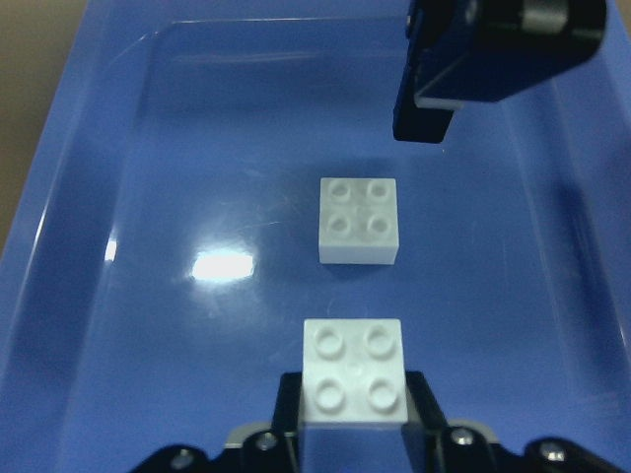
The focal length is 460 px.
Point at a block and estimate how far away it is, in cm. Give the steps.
Pixel: (358, 207)
Edges: (358, 178), (358, 263)
Size in the image = 263 - 178 = 85 px
Real size ≈ 3.6 cm
Depth = focal length · real size / size in the image = 460 · 3.6 / 85 = 19.5 cm
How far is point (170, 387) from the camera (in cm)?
18.1
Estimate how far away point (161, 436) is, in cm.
17.3
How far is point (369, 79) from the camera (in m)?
0.245
